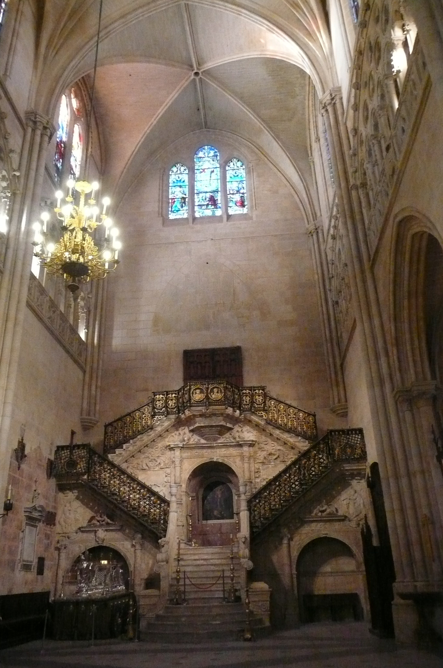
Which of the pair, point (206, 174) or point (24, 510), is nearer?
point (24, 510)

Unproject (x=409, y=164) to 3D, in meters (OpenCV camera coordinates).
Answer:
(2.59, -2.33, 7.20)

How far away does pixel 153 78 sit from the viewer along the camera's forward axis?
58.5 ft

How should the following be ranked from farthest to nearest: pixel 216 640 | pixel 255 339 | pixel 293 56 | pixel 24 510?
pixel 255 339
pixel 293 56
pixel 24 510
pixel 216 640

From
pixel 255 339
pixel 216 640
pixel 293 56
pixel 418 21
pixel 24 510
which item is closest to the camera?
pixel 418 21

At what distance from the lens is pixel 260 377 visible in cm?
1669

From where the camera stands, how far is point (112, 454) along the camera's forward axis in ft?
47.9

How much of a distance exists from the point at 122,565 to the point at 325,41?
13569mm

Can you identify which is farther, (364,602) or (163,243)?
(163,243)

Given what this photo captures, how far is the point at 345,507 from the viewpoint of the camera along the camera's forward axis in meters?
12.0

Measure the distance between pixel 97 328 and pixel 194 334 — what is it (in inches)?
126

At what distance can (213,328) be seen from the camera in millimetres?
17578

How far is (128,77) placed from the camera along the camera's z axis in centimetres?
1769

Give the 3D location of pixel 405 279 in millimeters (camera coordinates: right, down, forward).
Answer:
(3031, -903, 8609)

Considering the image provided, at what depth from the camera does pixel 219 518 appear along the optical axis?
14.3m

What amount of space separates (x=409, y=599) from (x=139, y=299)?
12.9 meters

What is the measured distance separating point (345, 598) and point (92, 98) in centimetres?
1715

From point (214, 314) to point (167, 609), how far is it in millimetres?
10056

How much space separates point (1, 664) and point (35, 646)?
6.91 feet

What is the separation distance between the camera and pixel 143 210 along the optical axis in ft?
64.6

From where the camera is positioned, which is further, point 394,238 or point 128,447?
point 128,447

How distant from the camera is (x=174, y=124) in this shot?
19750mm

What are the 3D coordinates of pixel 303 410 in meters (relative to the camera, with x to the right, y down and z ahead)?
(2.40, 2.26, 15.41)
